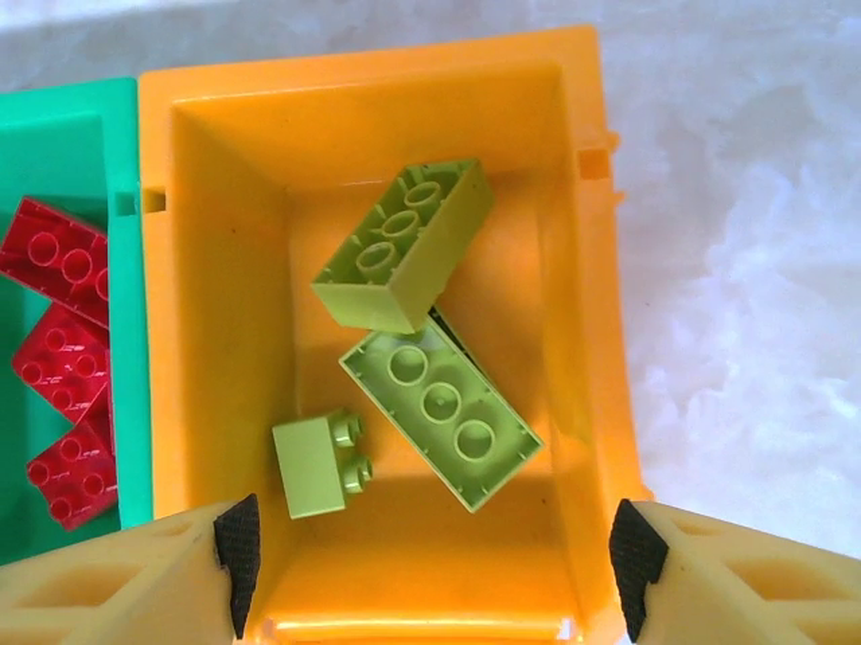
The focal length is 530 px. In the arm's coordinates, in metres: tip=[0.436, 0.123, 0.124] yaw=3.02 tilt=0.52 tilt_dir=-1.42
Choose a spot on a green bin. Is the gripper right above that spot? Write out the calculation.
Green bin: at (67, 101)
Going straight down, the gripper lands at: (467, 451)
Gap right in the image: about -0.105 m
Gap up in the image: about 0.101 m
Image right, in the arm's axes = (cos(yaw), sin(yaw)) = (cos(3.02), sin(3.02)) = (-0.993, 0.121)
Image up, in the arm's axes = (-sin(yaw), cos(yaw)) = (-0.121, -0.993)
Move = gap right * image right + gap up * image up = -0.105 * (-0.993, 0.121) + 0.101 * (-0.121, -0.993) = (0.092, -0.113) m
Target = tip + move = (0.436, 0.123) + (0.092, -0.113) = (0.528, 0.010) m
Distance to move = sqrt(0.092^2 + (-0.113)^2) = 0.146 m
Lined up (within 0.02 m)? 0.146 >= 0.02, so no
